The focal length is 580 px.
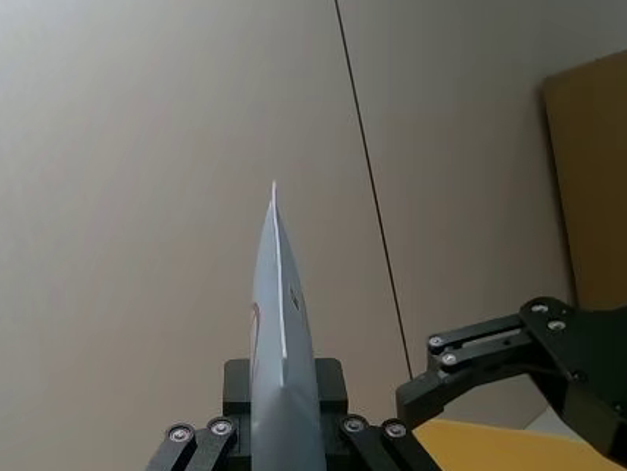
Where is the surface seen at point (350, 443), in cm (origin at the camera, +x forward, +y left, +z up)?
(14.7, -0.9, -5.4)

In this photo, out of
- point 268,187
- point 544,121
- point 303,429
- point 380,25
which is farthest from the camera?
point 544,121

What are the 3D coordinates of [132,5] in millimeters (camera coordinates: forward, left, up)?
(486, 154, 195)

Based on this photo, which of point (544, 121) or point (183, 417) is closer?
point (183, 417)

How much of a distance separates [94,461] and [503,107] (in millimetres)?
765

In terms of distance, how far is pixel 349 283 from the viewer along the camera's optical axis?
25.09 inches

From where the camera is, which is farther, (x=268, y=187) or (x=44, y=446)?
(x=268, y=187)

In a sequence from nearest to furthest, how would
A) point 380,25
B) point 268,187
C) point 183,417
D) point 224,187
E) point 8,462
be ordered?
point 8,462, point 183,417, point 224,187, point 268,187, point 380,25

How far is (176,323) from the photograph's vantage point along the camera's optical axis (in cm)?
48.0

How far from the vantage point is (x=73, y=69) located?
44.2 centimetres

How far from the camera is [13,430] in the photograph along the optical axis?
0.378m

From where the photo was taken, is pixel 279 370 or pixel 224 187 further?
pixel 224 187

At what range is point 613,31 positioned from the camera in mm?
1266

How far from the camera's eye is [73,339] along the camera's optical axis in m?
0.417

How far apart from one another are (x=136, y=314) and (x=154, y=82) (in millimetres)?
198

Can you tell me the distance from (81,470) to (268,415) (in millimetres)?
334

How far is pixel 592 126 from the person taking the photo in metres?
0.929

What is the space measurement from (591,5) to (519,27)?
32.5 cm

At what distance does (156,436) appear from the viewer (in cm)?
45.3

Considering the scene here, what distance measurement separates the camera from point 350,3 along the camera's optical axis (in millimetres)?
687

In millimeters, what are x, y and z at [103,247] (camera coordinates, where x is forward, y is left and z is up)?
(442, 166, -9)

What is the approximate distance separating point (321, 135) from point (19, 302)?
0.359 metres

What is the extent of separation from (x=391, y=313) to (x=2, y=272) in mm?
434
